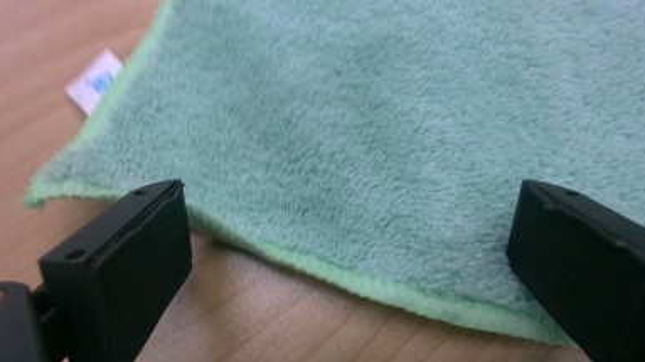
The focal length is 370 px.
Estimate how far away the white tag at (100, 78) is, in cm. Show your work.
True span ~ 2.1 cm
Endpoints: (76, 102), (118, 61)
Span in the image = sqrt((118 - 76)**2 + (102 - 61)**2) = 59 px
Distance = focal length * true span / span in the image = 370 * 2.1 / 59 = 13.2 cm
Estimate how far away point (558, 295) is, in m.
0.076
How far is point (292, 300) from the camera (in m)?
0.100
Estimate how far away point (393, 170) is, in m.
0.100
